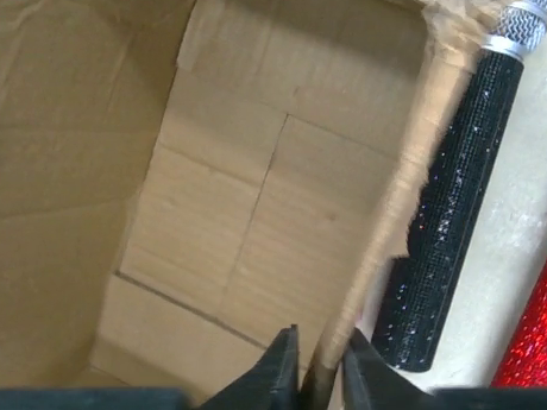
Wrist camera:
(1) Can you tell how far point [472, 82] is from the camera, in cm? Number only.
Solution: 27.7
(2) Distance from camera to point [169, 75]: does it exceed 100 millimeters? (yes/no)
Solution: yes
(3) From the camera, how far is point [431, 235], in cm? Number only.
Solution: 28.6
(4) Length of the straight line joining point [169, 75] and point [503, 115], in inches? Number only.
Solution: 7.1
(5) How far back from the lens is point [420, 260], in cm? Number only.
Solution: 28.9
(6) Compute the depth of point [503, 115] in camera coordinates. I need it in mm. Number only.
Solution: 274
